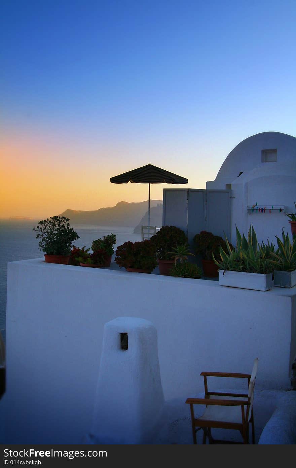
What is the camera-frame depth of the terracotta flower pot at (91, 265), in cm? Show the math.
Opposite edges: (79, 264), (101, 266)
True size parallel to the image plane ~ 36.9 cm
Size in the image = sqrt((101 - 79)**2 + (266 - 264)**2) = 22 px
Focal length ~ 390 px
Distance = focal length * true size / size in the image = 390 * 36.9 / 22 = 654.1 cm
